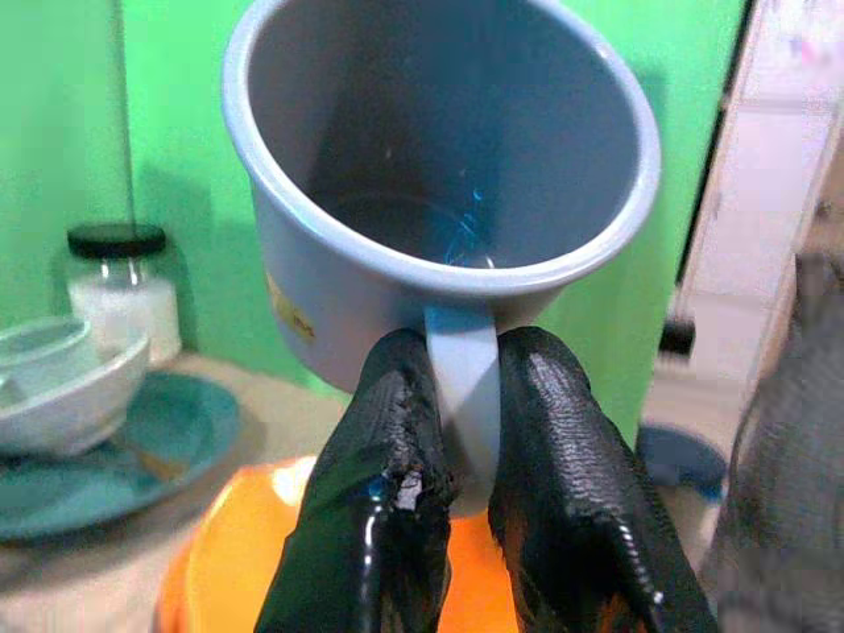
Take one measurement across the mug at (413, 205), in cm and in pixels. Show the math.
Real span ~ 6.0 cm
Edge pixels: (223, 99), (560, 287)
Span in the image = sqrt((560 - 223)**2 + (287 - 99)**2) = 386 px
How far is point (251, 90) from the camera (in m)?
0.089
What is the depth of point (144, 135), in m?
0.605
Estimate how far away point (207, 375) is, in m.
0.583
